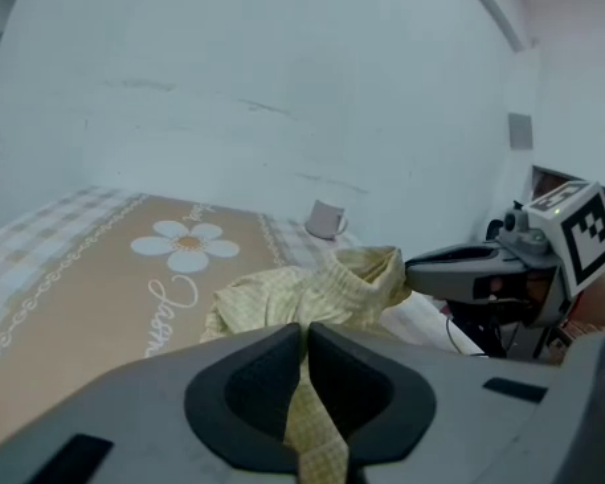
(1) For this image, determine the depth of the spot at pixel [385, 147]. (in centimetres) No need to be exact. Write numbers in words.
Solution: Fifty-one centimetres.
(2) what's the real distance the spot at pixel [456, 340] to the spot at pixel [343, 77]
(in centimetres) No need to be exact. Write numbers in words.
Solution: Fifty-nine centimetres.
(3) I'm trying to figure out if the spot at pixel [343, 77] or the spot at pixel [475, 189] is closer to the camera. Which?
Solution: The spot at pixel [343, 77].
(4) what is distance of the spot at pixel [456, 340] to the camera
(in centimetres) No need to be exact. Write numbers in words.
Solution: Twenty-six centimetres.
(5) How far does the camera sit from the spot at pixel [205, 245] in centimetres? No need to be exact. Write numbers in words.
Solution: Thirty-one centimetres.
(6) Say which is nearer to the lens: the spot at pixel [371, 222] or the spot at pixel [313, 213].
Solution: The spot at pixel [313, 213].
